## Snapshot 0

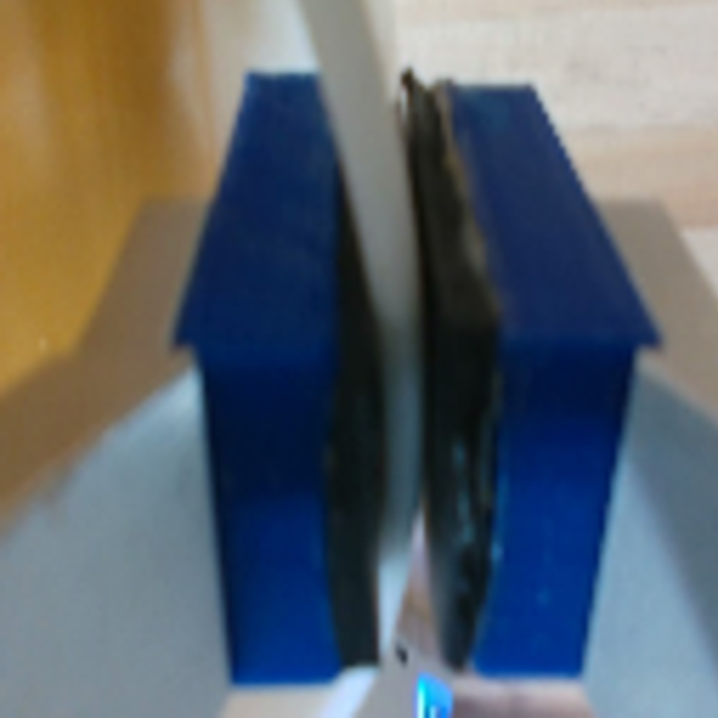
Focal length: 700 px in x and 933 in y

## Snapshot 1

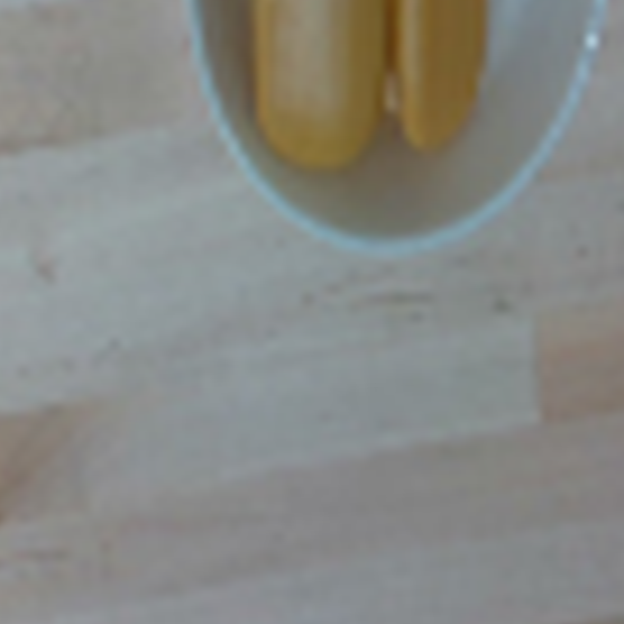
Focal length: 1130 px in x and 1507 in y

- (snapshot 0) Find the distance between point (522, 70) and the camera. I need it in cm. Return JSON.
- {"value_cm": 25}
